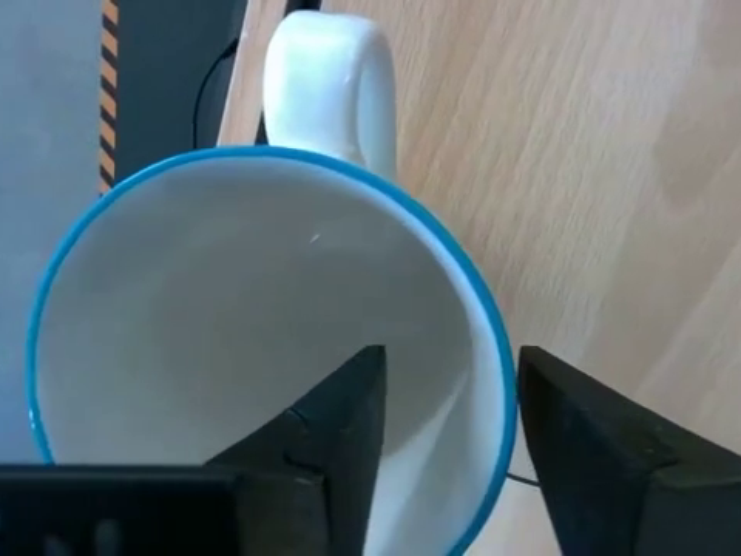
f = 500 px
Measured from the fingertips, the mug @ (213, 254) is 2.3 inches away.
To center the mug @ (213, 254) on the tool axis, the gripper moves 2.1 inches left and 0.9 inches up.
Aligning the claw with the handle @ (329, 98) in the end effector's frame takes 1.0 inches left and 2.2 inches up.
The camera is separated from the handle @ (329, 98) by 3.5 inches.
